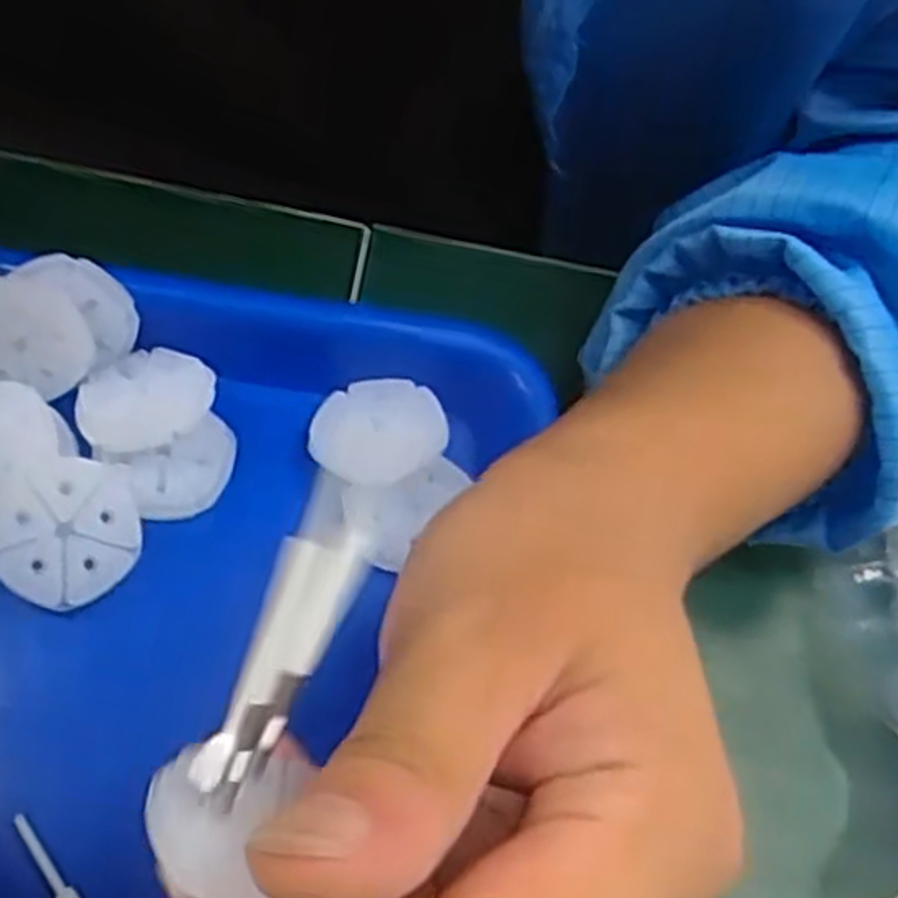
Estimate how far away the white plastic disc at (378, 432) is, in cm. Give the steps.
Edges: (308, 432), (449, 432)
Physical size ≈ 4.1 cm
Size in pixels = 449 - 308 = 141 px
Focal length ≈ 1050 px
Depth = focal length × physical size / size in pixels = 1050 × 4.1 / 141 = 30.5 cm
